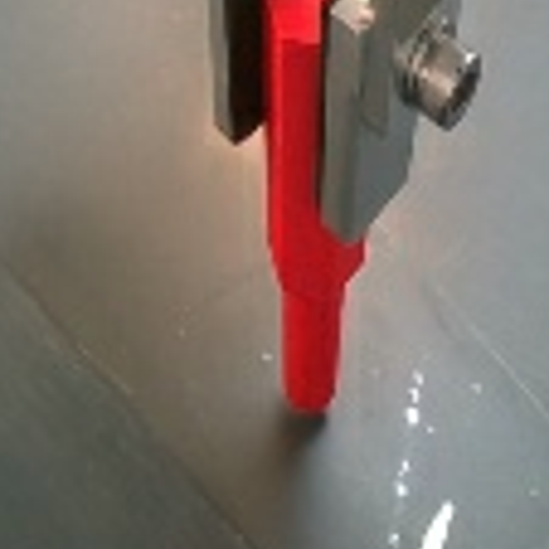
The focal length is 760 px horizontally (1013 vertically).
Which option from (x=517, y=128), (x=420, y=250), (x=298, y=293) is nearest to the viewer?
(x=298, y=293)

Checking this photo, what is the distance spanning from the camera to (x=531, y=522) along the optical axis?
0.665 ft

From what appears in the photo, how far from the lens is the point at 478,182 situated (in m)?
0.254

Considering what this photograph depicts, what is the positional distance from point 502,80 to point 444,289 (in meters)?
0.074

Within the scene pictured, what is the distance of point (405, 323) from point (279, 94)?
9.7 centimetres

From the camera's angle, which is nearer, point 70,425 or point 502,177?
point 70,425

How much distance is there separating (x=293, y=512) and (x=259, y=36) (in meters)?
0.099

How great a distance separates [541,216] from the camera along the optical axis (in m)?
0.248

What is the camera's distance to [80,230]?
244 mm

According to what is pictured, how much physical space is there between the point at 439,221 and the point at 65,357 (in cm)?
12.1

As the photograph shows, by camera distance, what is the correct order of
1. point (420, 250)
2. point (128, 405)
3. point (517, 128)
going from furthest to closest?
point (517, 128)
point (420, 250)
point (128, 405)

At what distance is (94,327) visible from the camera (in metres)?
0.228

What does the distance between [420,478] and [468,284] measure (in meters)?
0.053

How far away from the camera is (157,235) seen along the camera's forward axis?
0.243 meters

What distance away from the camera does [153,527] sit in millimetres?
188

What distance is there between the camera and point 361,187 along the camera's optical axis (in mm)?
146

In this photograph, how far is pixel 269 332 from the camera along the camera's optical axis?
0.228 metres

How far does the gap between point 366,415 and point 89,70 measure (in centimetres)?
13.9

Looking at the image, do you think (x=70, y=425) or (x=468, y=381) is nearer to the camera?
(x=70, y=425)

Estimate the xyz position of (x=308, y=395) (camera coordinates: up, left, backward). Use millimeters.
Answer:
(-25, -9, -204)

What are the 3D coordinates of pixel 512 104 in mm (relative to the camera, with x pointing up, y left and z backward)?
(45, -84, -269)

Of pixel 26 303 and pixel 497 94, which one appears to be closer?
pixel 26 303

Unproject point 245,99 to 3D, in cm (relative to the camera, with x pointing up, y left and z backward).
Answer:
(2.7, 0.6, -15.6)
